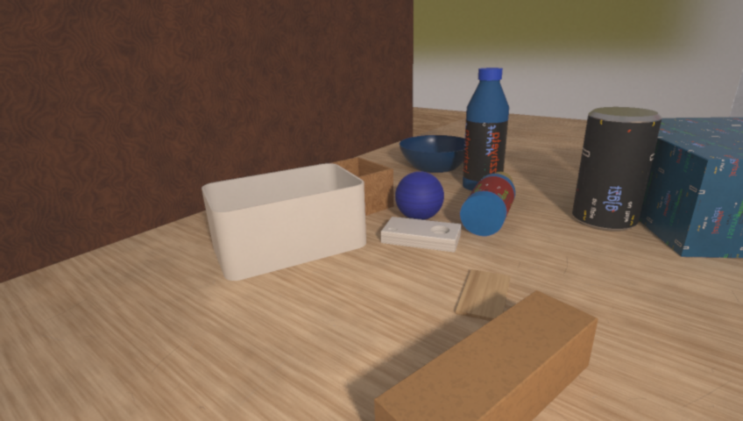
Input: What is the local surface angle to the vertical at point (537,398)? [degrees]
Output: around 0 degrees
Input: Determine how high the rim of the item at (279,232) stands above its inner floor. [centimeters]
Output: around 6.6 cm
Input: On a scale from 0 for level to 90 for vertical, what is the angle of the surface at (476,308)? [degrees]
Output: around 0 degrees
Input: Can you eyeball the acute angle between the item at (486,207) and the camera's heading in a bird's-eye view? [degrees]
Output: around 26 degrees
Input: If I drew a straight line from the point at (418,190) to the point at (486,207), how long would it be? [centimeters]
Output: around 7.5 cm
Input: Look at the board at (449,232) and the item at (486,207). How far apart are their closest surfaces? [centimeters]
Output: around 0.7 cm
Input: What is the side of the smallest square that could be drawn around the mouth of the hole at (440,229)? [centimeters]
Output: around 2.0 cm
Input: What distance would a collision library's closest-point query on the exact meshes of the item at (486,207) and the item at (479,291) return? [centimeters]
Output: around 7.7 cm
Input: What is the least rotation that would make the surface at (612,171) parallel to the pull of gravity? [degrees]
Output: around 0 degrees
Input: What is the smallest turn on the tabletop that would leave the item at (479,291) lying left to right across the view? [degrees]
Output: around 68 degrees
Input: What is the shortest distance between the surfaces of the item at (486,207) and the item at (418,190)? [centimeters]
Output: around 2.5 cm
